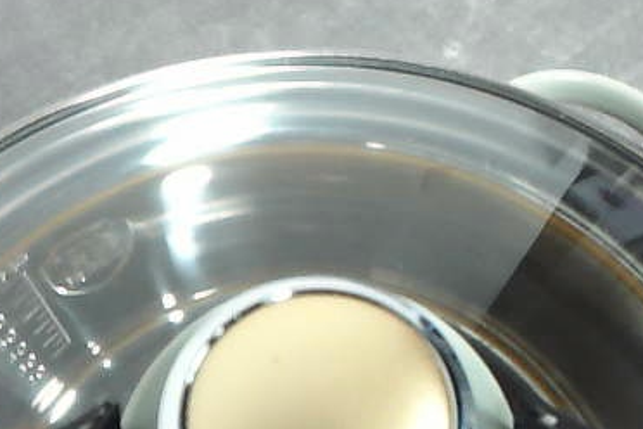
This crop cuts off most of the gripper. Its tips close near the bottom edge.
| the lid at <16, 300> L-R distance from jaws (inches; count left as positive) | 3.1 |
| the lid at <16, 300> forward offset from the jaw tips along the gripper's pointing direction (inches) | 3.0 |
